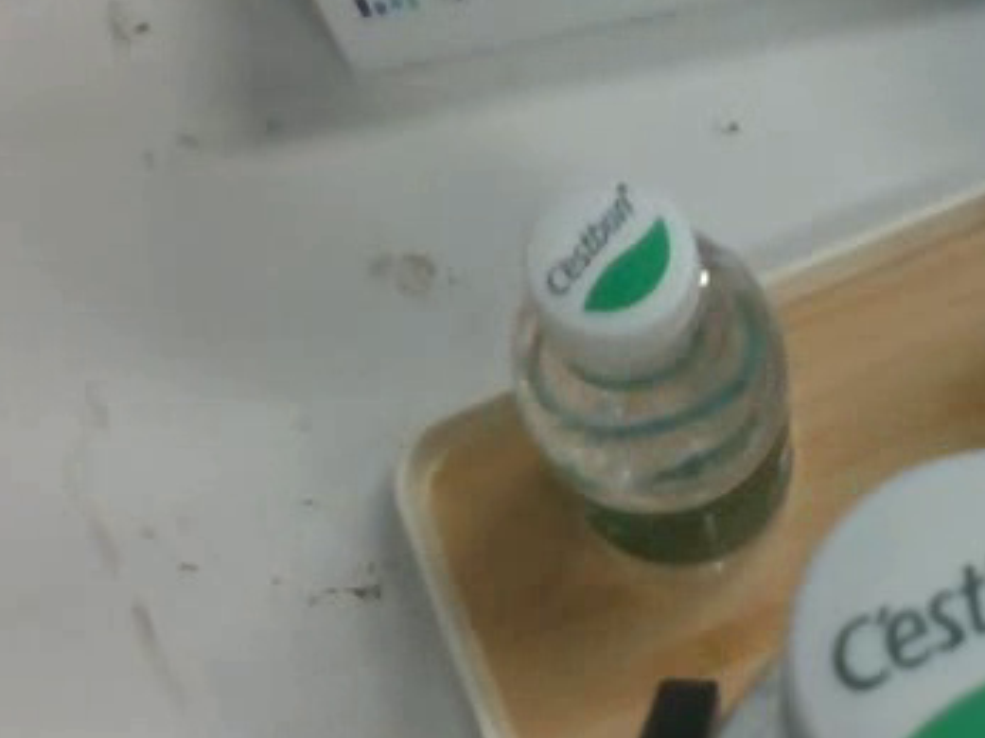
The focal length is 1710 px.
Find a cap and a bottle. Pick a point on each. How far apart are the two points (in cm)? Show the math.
Cap: at (614, 251), depth ~ 31.1 cm
Bottle: at (651, 364), depth ~ 33.2 cm
Gap in the image plane ~ 2.1 cm
Depth gap = 33.2 - 31.1 = 2.1 cm
Straight-line distance = sqrt(gap in the image plane**2 + depth gap**2) = sqrt(2.1**2 + 2.1**2) = 3.0 cm
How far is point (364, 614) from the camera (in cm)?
49.5
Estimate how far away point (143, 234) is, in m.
0.529
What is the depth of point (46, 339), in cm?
52.5
